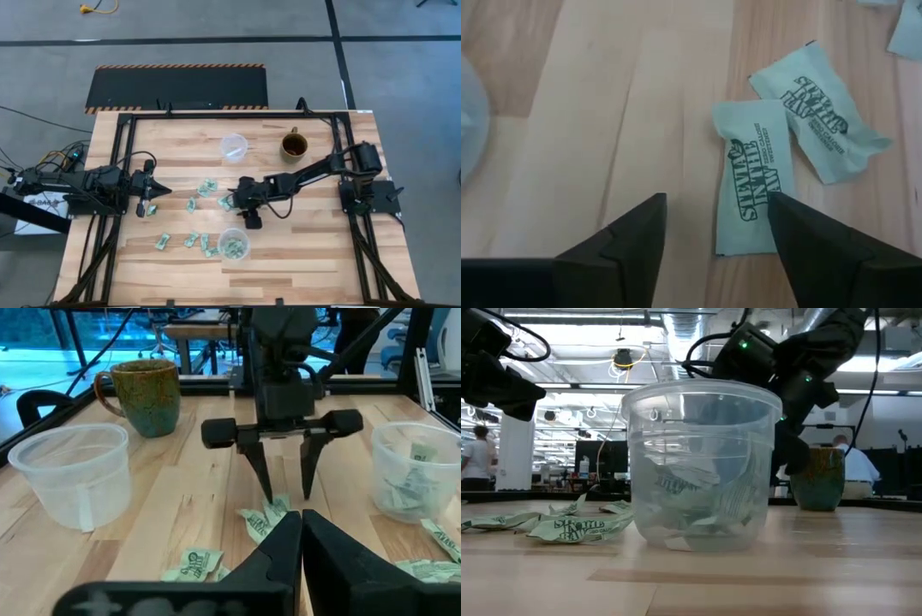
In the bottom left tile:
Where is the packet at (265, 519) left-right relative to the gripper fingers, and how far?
Left 2.2 cm.
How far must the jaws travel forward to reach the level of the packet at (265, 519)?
About 21.3 cm.
